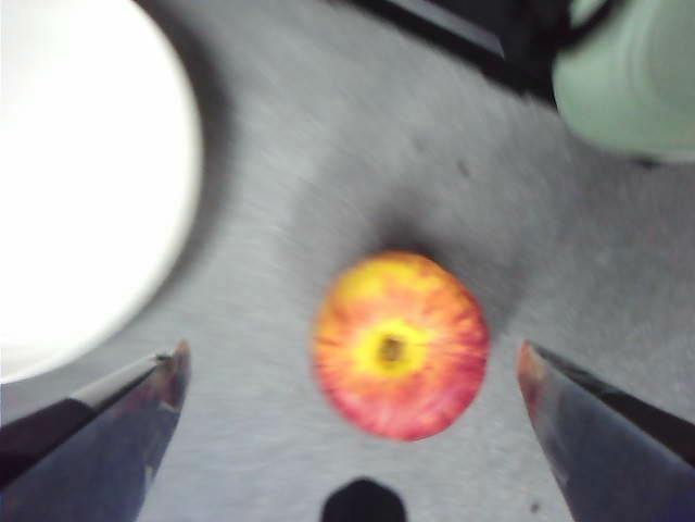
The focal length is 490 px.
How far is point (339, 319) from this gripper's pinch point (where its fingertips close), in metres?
0.046

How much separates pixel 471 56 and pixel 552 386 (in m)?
0.173

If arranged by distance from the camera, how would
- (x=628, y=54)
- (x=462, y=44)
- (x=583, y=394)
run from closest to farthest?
(x=583, y=394) → (x=628, y=54) → (x=462, y=44)

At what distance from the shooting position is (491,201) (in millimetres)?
238

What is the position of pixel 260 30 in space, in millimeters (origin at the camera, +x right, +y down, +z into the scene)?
(-48, -114, 245)

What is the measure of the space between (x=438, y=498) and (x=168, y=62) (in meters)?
0.237

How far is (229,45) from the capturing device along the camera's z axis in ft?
0.804

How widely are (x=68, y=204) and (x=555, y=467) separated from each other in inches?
9.43

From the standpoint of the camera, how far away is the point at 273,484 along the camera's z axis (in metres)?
0.237

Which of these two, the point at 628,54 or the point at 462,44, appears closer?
the point at 628,54

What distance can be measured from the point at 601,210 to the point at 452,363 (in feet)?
0.403

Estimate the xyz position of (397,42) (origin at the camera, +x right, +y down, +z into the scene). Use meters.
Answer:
(0.021, -0.107, 0.243)

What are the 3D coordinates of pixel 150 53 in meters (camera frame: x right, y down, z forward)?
(-0.092, -0.092, 0.221)

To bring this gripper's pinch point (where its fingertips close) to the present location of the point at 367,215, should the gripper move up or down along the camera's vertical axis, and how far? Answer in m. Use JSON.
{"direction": "up", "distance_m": 0.047}

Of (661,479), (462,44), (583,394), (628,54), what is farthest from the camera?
(462,44)

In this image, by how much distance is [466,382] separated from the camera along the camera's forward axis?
17.2 cm

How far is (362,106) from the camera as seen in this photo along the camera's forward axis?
0.793ft

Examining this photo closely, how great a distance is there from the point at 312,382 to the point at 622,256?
161 mm

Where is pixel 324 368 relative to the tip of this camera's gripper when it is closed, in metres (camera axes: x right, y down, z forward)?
(-0.012, 0.014, 0.046)

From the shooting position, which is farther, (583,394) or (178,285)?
(178,285)

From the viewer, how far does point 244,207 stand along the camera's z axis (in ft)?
0.790

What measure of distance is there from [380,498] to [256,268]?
0.126 m

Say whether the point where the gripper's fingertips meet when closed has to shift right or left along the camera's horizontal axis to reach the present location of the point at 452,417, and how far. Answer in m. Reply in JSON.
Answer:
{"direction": "right", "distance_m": 0.034}

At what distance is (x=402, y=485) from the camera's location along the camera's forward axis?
0.237 m

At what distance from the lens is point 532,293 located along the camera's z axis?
0.776ft

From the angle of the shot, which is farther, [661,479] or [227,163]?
[227,163]

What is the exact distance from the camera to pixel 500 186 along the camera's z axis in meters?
0.239
